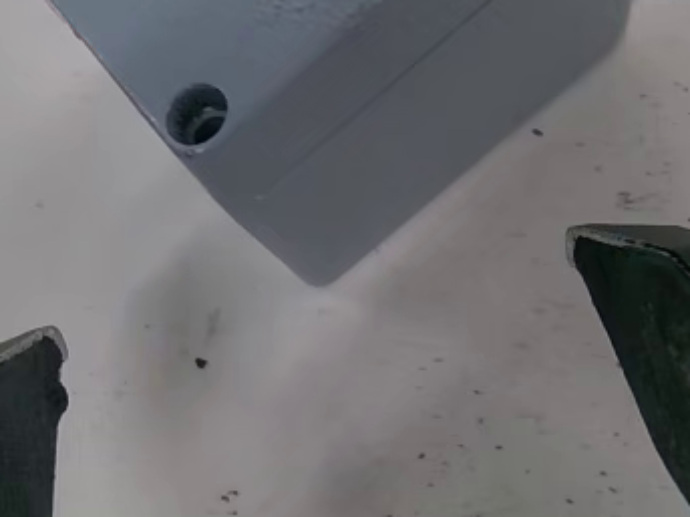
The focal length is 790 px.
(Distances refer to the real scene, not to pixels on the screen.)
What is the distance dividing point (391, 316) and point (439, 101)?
3.8cm

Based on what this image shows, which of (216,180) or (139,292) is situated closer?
(216,180)

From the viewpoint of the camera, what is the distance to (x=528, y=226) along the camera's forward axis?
0.426 feet

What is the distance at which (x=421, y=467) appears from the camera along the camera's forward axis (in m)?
0.121

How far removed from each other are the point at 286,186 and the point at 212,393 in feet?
0.154

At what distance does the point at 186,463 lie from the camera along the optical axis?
12.6 cm

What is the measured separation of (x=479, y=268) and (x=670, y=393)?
46mm

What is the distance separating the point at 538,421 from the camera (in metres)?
0.121

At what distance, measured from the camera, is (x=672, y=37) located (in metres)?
0.136

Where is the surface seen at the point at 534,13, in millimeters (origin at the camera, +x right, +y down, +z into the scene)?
(24, -32, 105)

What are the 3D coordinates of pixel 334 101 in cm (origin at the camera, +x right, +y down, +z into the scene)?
(-0.1, -1.8, 9.0)

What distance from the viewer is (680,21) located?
0.447 ft

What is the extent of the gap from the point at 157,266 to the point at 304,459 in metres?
0.043

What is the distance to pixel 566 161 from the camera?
0.132 metres

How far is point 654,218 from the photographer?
126mm

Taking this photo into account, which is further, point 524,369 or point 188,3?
point 524,369

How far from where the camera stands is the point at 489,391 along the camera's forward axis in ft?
0.404

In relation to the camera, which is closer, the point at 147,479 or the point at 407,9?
the point at 407,9

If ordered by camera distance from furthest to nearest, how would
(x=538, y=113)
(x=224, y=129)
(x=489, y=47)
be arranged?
1. (x=538, y=113)
2. (x=489, y=47)
3. (x=224, y=129)

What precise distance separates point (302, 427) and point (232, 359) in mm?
17

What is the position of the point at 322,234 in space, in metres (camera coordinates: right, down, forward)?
(-0.003, -0.003, 0.115)

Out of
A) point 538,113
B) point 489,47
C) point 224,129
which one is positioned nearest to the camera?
point 224,129
